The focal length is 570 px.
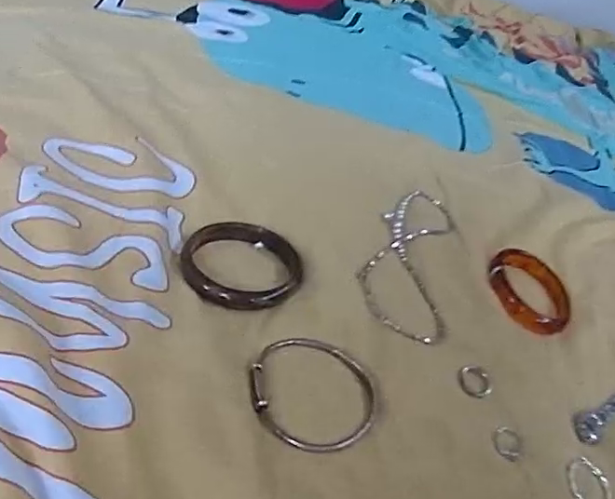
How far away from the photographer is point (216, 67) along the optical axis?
544 millimetres

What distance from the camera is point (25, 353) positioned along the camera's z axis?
241 millimetres

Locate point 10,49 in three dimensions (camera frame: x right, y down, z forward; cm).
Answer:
(-27.6, -21.4, 49.2)

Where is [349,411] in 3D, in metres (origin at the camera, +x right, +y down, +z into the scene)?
(0.023, 0.082, 0.287)

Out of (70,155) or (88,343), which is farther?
(70,155)

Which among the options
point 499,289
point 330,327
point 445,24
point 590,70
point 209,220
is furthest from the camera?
point 590,70

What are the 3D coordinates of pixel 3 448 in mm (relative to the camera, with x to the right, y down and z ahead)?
(-126, 81, 203)

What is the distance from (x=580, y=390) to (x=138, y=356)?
29.3 centimetres

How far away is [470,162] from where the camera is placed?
530mm

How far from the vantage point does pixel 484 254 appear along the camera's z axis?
1.399 ft

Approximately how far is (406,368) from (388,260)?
0.089m

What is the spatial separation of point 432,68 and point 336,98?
22.4cm

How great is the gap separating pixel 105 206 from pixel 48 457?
183mm

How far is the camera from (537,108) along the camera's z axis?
0.718 m

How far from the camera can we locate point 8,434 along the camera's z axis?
0.209 m

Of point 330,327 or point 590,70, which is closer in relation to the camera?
point 330,327

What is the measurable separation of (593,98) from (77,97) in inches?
32.05

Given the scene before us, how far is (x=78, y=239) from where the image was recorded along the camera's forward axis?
31.8 cm

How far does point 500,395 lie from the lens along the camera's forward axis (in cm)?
33.0

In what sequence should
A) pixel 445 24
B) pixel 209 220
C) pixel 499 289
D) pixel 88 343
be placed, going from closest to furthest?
1. pixel 88 343
2. pixel 209 220
3. pixel 499 289
4. pixel 445 24

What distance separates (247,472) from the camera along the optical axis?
0.784ft

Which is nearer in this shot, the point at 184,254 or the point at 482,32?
the point at 184,254

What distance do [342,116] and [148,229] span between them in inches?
9.71
